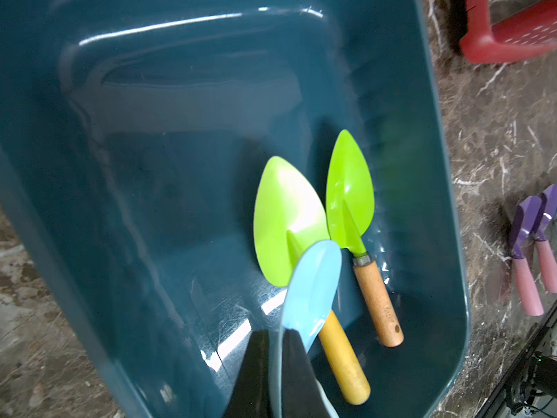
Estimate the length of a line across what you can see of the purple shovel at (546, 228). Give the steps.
Physical span ≈ 20.2 cm
Edges: (546, 188), (548, 291)
Apparent span = √((548 - 546)² + (291 - 188)²) = 103 px
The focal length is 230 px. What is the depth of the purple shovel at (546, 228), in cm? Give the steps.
Distance = focal length × physical span / apparent span = 230 × 20.2 / 103 = 45.1 cm
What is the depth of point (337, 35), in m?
0.205
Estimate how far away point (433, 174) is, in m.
0.197
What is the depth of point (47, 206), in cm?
8.9
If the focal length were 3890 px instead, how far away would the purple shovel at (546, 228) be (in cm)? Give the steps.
Distance = focal length × physical span / apparent span = 3890 × 20.2 / 103 = 762.9 cm
